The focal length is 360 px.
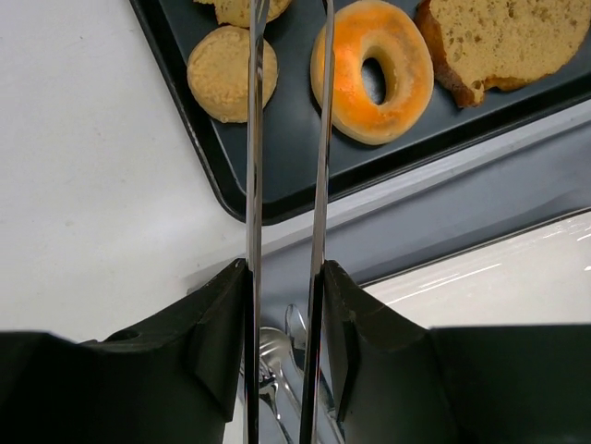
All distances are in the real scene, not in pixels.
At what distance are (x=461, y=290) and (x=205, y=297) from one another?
0.832ft

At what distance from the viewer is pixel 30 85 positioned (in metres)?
0.285

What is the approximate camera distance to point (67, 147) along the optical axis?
0.294 m

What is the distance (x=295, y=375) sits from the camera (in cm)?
32.3

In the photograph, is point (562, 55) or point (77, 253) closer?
point (562, 55)

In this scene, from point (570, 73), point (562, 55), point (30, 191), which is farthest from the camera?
point (30, 191)

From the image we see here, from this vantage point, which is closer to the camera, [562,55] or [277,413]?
[562,55]

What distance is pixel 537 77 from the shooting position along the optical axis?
10.25 inches

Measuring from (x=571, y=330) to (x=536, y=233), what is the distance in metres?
0.292

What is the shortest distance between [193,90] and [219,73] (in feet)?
0.073

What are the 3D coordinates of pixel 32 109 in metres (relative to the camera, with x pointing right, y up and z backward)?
(-0.215, 0.095, -0.289)

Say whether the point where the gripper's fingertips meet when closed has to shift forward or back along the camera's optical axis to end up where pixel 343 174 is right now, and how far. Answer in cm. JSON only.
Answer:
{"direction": "forward", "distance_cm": 14.5}

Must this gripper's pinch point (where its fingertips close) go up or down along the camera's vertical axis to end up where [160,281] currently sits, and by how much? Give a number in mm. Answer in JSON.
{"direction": "down", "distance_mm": 31}

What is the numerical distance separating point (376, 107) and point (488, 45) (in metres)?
0.093

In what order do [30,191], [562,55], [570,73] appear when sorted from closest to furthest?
[562,55]
[570,73]
[30,191]

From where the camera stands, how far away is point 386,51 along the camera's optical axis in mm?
248

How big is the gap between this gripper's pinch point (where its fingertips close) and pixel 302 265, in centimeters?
15.1

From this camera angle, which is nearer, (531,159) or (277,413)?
(531,159)

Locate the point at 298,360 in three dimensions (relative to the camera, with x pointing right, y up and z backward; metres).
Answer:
(0.001, -0.118, -0.319)

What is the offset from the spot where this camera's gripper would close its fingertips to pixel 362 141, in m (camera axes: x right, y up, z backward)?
(0.053, 0.079, -0.116)

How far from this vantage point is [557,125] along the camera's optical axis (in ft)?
0.935

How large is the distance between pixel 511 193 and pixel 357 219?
4.90 inches

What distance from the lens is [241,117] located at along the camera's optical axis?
26.7 centimetres

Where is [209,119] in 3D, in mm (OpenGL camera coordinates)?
(-71, 85, -286)

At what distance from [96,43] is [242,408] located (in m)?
0.331

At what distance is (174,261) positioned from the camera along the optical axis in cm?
31.1

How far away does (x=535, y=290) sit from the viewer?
295 millimetres
